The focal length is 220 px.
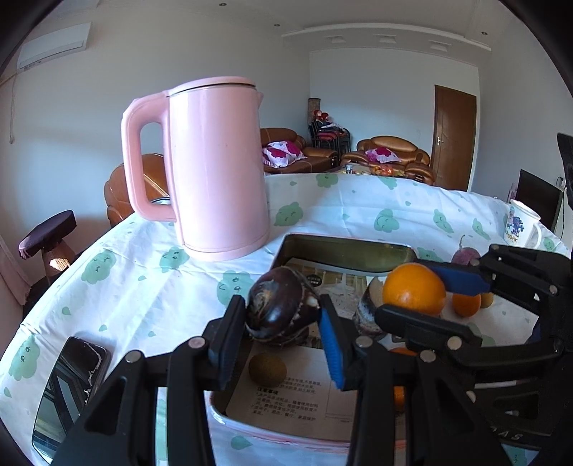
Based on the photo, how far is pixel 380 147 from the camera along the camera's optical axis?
324.6 cm

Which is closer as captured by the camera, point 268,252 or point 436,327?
point 436,327

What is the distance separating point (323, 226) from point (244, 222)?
0.136 meters

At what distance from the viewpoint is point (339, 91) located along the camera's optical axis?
11.601ft

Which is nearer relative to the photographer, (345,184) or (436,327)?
(436,327)

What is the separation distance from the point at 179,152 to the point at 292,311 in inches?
8.66

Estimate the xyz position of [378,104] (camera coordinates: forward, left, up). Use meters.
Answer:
(3.260, -1.877, 2.698)

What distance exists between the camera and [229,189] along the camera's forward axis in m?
0.254

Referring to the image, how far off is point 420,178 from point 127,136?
3.481 metres

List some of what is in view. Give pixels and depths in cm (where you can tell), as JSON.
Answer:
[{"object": "small brown fruit", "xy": [268, 367], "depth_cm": 13.6}, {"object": "white mug", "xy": [521, 223]}, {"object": "phone", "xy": [68, 386]}, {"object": "paper-lined tin tray", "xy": [343, 247], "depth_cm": 23.9}, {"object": "pink kettle", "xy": [214, 165], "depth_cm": 23.4}, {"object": "dark purple-brown water chestnut", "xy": [281, 305]}]

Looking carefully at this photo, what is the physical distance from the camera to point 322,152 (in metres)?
3.315

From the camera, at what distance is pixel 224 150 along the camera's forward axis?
230mm

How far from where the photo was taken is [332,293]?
22.3 centimetres

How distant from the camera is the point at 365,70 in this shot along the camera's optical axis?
3021 mm

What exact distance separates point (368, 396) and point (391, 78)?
4728 mm

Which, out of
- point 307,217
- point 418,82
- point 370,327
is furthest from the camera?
point 418,82

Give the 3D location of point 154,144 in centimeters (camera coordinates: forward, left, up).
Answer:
(189.9, 135.8, 108.0)

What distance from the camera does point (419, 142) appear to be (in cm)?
316.2
